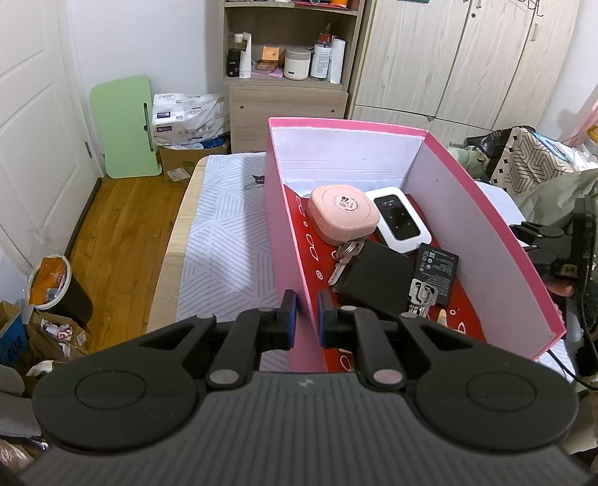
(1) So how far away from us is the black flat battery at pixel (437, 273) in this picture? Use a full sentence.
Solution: The camera sees the black flat battery at pixel (437, 273) at a depth of 0.27 m.
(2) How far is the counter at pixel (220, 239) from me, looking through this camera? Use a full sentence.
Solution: The counter at pixel (220, 239) has a depth from the camera of 0.29 m.
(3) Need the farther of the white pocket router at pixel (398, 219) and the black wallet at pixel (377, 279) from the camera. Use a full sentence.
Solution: Of the white pocket router at pixel (398, 219) and the black wallet at pixel (377, 279), the one with the larger depth is the white pocket router.
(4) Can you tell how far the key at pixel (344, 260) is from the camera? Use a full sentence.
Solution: Measured from the camera, the key at pixel (344, 260) is 0.27 m away.
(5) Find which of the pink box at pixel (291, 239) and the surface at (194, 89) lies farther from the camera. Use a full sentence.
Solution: In this photo, of the pink box at pixel (291, 239) and the surface at (194, 89), the more distant one is the surface at (194, 89).
